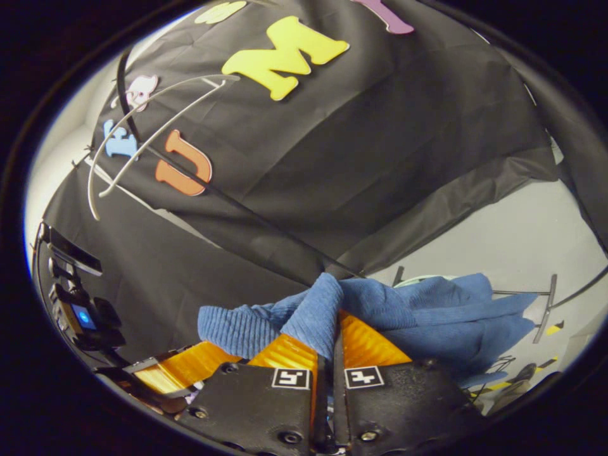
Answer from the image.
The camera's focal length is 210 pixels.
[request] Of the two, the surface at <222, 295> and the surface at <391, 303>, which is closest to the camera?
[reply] surface at <391, 303>
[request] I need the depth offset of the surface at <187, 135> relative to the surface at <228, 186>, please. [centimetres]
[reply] -20.4
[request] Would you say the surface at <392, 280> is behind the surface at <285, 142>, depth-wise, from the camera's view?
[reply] Yes
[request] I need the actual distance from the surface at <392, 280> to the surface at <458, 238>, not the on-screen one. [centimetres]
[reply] 49.8
